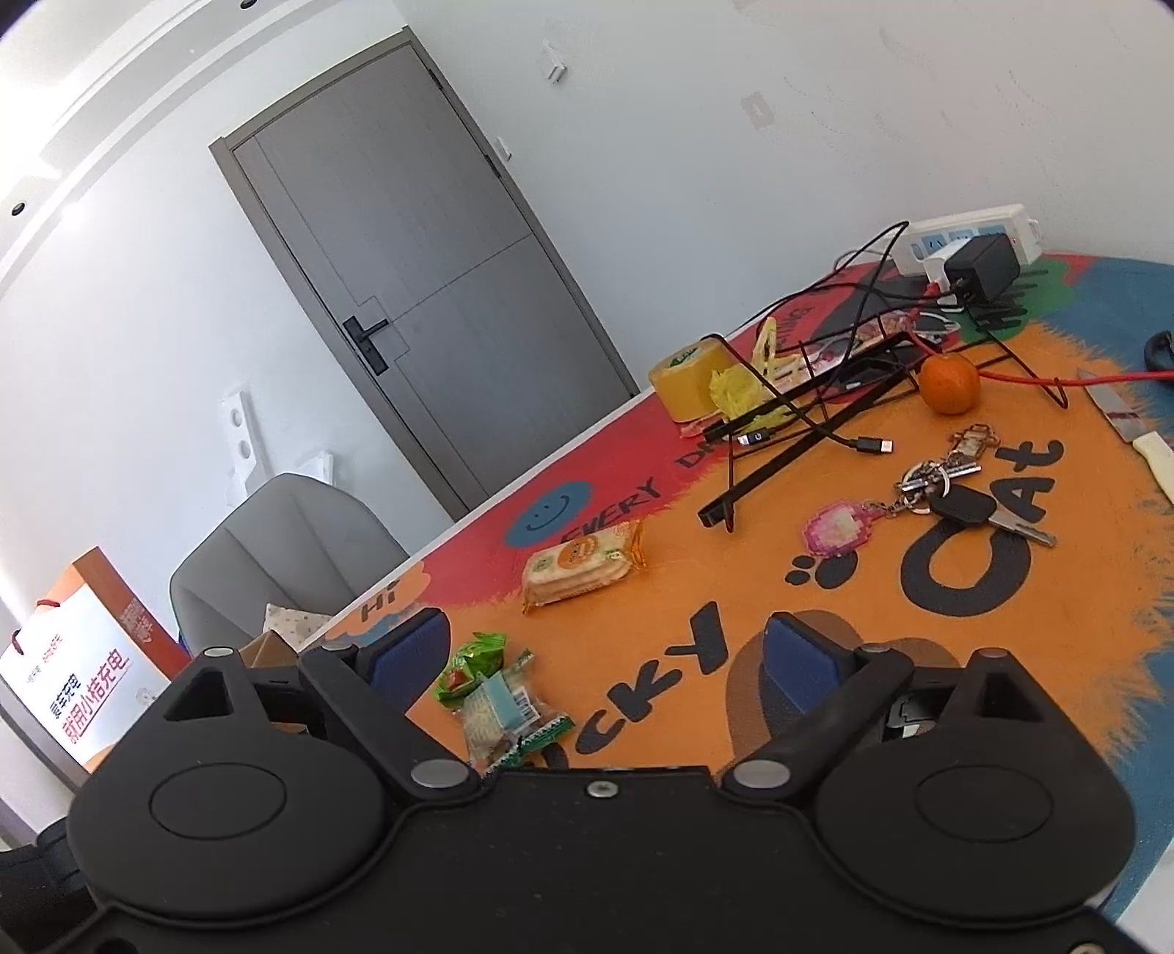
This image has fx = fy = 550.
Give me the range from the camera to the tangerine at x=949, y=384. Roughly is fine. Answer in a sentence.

That's 0.29 metres.

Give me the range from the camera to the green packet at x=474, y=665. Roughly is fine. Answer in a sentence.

That's 0.33 metres.

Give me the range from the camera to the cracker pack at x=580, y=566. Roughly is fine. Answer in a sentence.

That's 0.35 metres.

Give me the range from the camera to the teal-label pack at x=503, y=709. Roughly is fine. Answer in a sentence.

That's 0.27 metres.

